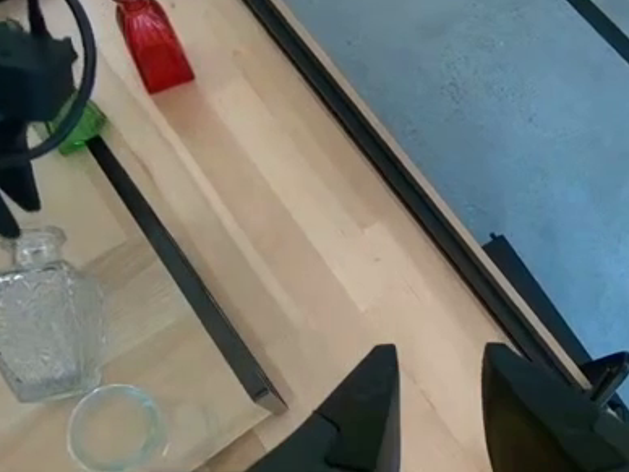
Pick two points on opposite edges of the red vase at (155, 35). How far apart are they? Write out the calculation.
True span ~ 4.7 cm
Edge pixels: (128, 48), (172, 28)
Span in pixels = sqrt((172 - 128)**2 + (48 - 28)**2) = 48 px
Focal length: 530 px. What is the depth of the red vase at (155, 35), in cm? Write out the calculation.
Depth = focal length * true span / span in pixels = 530 * 4.7 / 48 = 51.9 cm
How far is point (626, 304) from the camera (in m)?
1.45
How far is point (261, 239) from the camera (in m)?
0.52
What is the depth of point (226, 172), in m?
0.53
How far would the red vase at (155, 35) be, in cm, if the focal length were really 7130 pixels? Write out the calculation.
Depth = focal length * true span / span in pixels = 7130 * 4.7 / 48 = 698.1 cm
